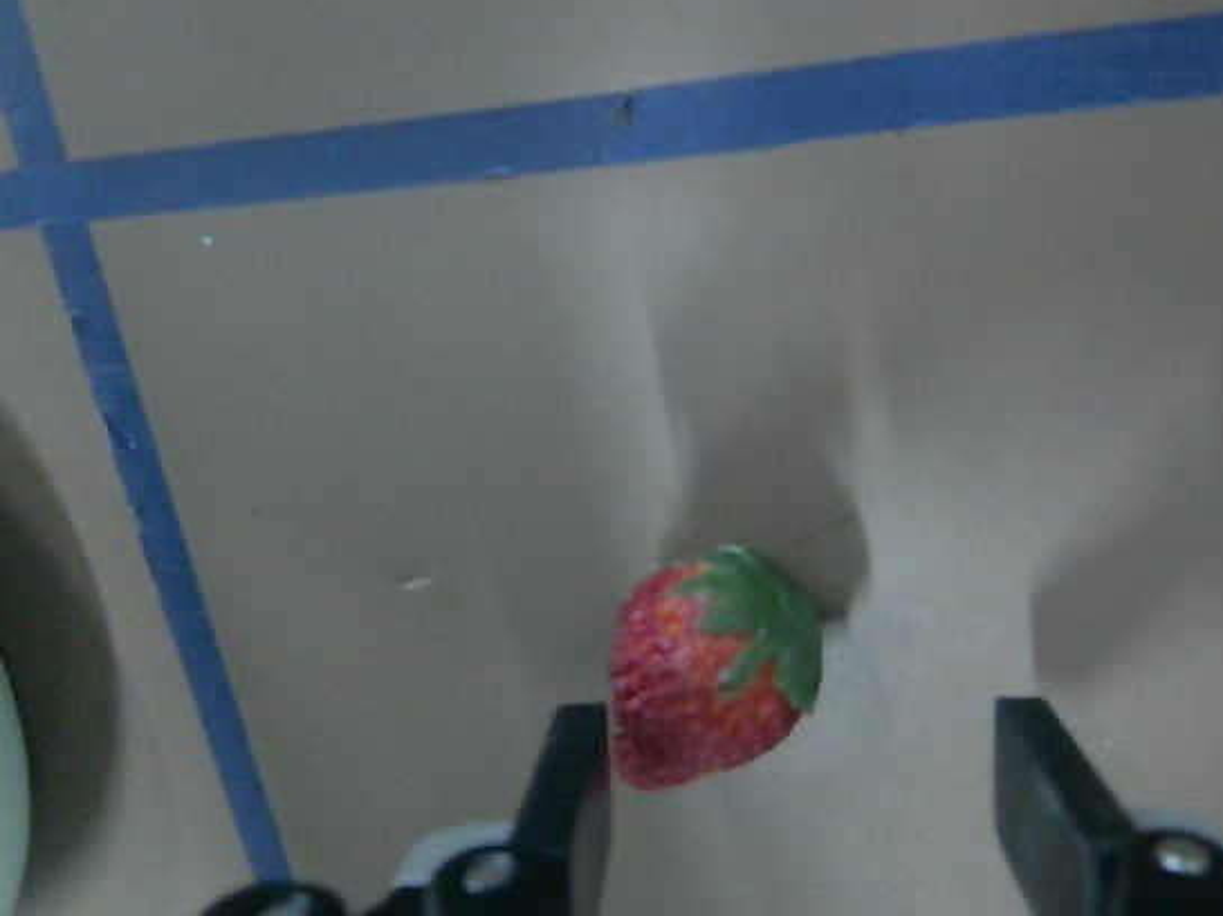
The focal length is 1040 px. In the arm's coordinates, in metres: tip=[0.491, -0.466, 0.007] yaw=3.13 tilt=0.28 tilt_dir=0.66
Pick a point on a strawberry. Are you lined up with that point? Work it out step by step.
Strawberry: pixel (714, 663)
Going straight down, the gripper lands at: (812, 711)
Offset right in the picture: about -0.009 m
Offset up in the picture: about 0.024 m
Picture right, in the arm's axes = (cos(yaw), sin(yaw)) = (cos(3.13), sin(3.13)) = (-1.000, 0.012)
Picture up, in the arm's axes = (-sin(yaw), cos(yaw)) = (-0.012, -1.000)
Move = offset right * picture right + offset up * picture up = -0.009 * (-1.000, 0.012) + 0.024 * (-0.012, -1.000) = (0.009, -0.024) m
New position = tip + move = (0.491, -0.466) + (0.009, -0.024) = (0.500, -0.490) m
Length of the move = sqrt(0.009^2 + (-0.024)^2) = 0.026 m
Lined up (within 0.02 m)? 0.026 >= 0.02, so no
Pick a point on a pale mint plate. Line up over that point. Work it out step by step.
Pale mint plate: pixel (12, 746)
Going straight down, the gripper lands at: (812, 711)
Offset right in the picture: about -0.144 m
Offset up in the picture: about -0.013 m
Picture right, in the arm's axes = (cos(yaw), sin(yaw)) = (cos(3.13), sin(3.13)) = (-1.000, 0.012)
Picture up, in the arm's axes = (-sin(yaw), cos(yaw)) = (-0.012, -1.000)
Move = offset right * picture right + offset up * picture up = -0.144 * (-1.000, 0.012) + (-0.013) * (-0.012, -1.000) = (0.144, 0.011) m
New position = tip + move = (0.491, -0.466) + (0.144, 0.011) = (0.635, -0.455) m
Length of the move = sqrt(0.144^2 + 0.011^2) = 0.144 m
Lined up before moving (within 0.02 m)? 0.144 >= 0.02, so no
